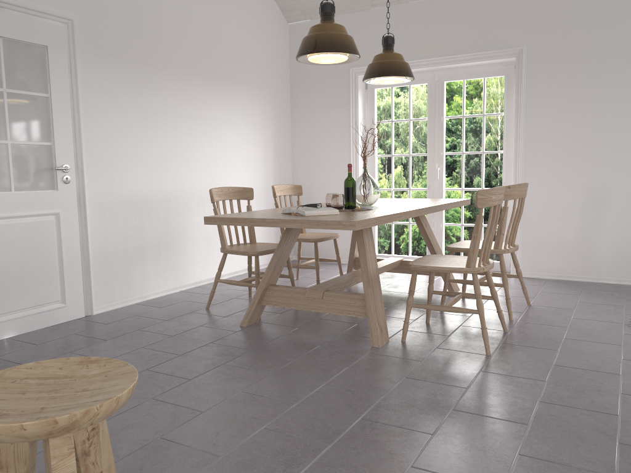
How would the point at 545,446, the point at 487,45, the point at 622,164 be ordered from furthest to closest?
the point at 487,45 → the point at 622,164 → the point at 545,446

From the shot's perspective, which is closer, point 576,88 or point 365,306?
point 365,306

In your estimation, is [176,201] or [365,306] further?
[176,201]

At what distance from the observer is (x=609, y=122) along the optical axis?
4.61 metres

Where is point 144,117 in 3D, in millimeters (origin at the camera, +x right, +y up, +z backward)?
(-1349, 940, -4310)

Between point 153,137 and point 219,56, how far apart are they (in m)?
1.16

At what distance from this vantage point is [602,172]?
467 cm

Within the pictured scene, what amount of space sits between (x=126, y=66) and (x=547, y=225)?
381 centimetres

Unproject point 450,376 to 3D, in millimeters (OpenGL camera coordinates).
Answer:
(653, -680, -2649)

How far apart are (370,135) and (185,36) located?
86.5 inches

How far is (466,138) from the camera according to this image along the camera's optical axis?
5.42m

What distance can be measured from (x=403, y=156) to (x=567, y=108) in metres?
1.64

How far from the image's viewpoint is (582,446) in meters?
1.96

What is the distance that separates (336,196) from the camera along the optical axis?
3.51 metres

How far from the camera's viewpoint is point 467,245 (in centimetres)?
394

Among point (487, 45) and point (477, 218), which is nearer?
point (477, 218)

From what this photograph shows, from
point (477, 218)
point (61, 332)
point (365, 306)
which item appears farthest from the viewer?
point (61, 332)

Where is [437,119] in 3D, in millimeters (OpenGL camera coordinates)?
(1236, 1186, -5521)

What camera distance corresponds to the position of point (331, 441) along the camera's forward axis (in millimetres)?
2033

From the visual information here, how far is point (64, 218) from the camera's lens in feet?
12.3

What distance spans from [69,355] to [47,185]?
4.05 ft

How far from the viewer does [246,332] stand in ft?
11.3

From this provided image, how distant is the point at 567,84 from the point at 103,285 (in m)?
4.16
